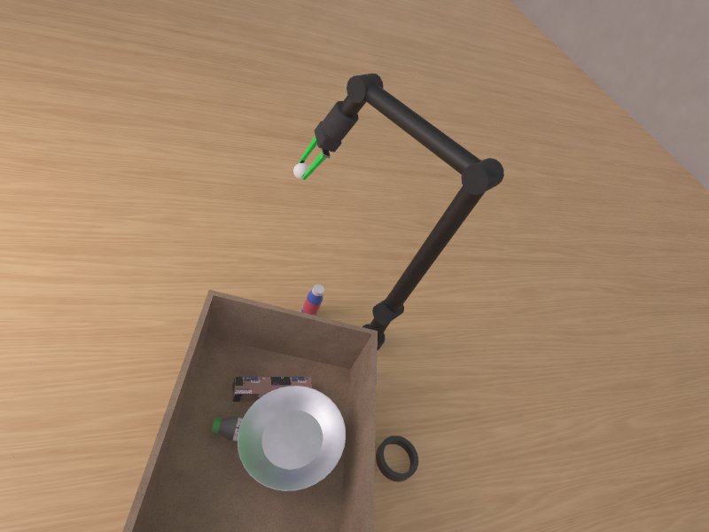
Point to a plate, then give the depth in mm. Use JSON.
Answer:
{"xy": [291, 438], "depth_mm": 989}

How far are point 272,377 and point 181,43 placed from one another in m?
1.650

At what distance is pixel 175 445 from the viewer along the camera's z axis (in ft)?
3.180

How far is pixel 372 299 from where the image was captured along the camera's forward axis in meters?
1.420

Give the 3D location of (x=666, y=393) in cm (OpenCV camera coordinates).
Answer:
(104.1, 42.4, 156.8)

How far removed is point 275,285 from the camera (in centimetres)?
133.5

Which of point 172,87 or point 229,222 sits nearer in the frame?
point 229,222

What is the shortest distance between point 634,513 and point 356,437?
31.31 inches

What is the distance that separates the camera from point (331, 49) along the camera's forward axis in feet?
8.259

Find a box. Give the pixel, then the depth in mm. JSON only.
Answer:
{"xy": [263, 386], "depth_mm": 1075}

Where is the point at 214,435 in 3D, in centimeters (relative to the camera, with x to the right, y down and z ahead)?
(-30.1, 36.3, 100.7)

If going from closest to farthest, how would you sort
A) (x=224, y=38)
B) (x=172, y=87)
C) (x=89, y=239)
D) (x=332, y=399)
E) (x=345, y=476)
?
(x=345, y=476) < (x=332, y=399) < (x=89, y=239) < (x=172, y=87) < (x=224, y=38)

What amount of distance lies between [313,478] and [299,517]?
0.105 m

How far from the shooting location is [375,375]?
3.406ft

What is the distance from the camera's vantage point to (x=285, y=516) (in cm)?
94.9

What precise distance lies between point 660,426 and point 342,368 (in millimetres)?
1034

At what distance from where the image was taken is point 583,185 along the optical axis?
2.408 metres

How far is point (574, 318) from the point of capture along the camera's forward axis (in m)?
1.671

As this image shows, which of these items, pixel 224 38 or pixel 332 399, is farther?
pixel 224 38

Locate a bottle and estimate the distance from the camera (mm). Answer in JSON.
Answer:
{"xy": [313, 300], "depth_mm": 1242}
